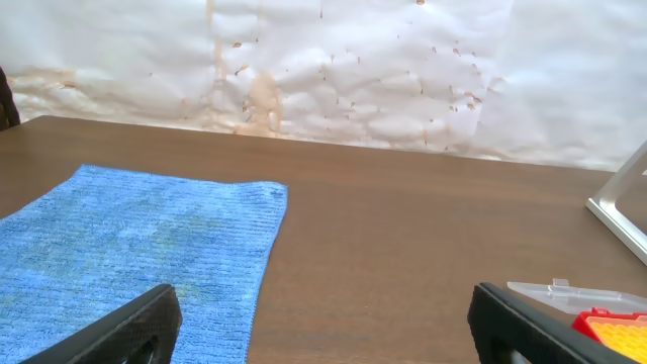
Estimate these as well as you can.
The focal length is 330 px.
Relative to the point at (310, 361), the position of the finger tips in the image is higher.
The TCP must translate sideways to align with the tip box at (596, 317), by 0.199 m right.
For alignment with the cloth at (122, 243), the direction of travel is left.
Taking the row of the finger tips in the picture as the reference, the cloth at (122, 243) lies above it.
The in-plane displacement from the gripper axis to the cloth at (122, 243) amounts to 0.219 m left and 0.136 m down.
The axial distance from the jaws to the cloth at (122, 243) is 0.195 m.
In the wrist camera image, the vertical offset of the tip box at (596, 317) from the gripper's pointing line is 0.121 m down.
